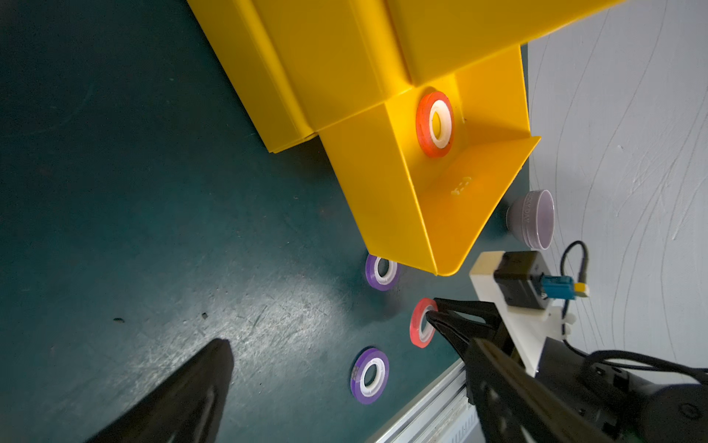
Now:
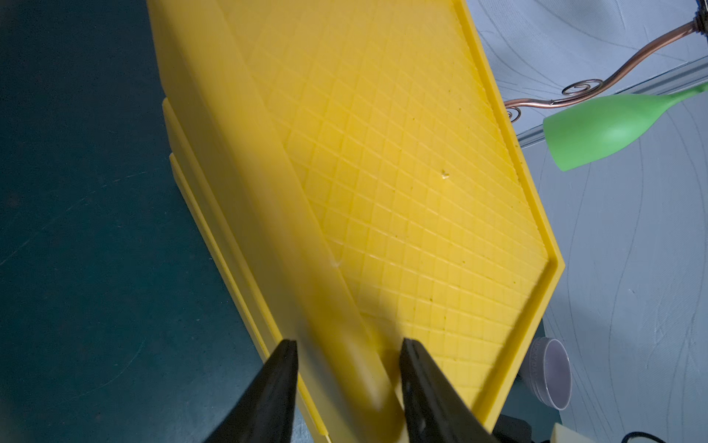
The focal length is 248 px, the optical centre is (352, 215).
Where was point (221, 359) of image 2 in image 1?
[213, 138]
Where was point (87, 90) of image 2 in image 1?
out of view
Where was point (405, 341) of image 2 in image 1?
moved
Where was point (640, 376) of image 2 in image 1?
[609, 224]
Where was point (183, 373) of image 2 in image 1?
[162, 144]
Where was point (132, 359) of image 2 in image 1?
[79, 104]
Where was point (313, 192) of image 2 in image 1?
out of view
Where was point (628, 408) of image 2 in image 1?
[592, 253]
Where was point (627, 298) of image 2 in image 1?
[614, 154]
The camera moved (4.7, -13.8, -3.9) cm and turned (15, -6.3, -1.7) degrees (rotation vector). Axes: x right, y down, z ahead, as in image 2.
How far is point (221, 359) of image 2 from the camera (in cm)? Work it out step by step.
Same point in image 1: (213, 138)
Lens distortion: small, but non-square pixels can throw off triangulation
Estimated depth ~ 24.3 cm
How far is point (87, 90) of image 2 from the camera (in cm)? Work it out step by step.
Same point in image 1: out of view, so can't triangulate
Estimated depth ~ 22.3 cm
